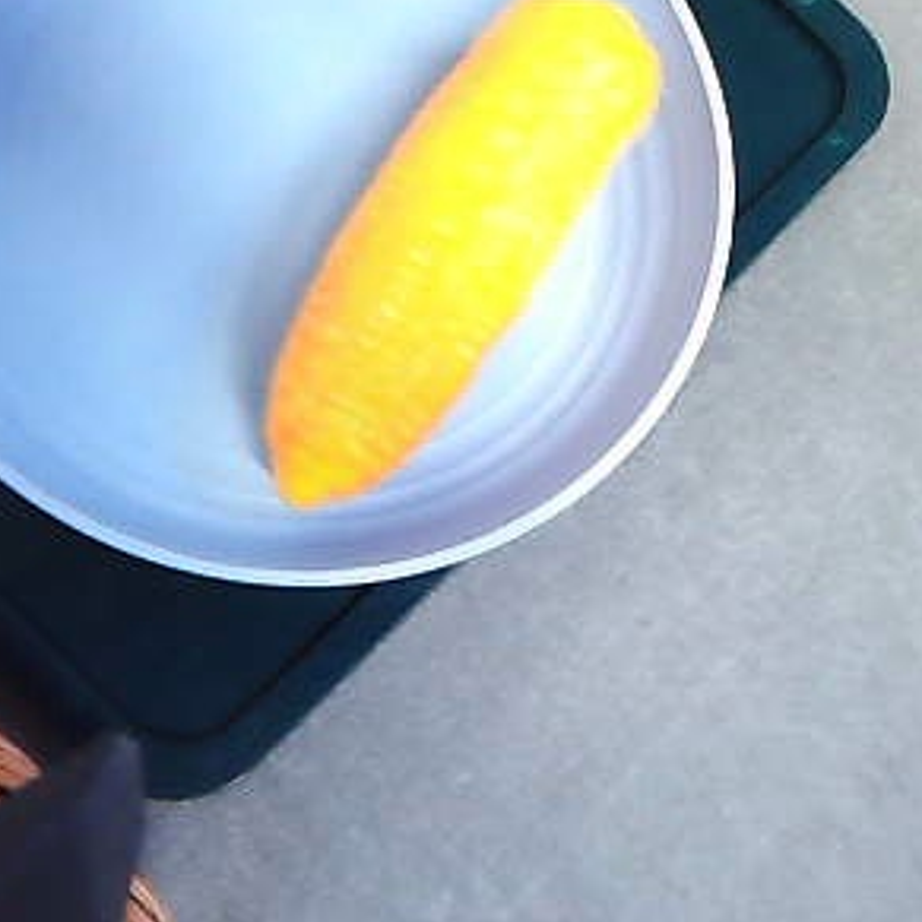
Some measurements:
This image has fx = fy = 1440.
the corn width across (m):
0.046
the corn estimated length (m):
0.138
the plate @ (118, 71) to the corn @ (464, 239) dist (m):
0.110
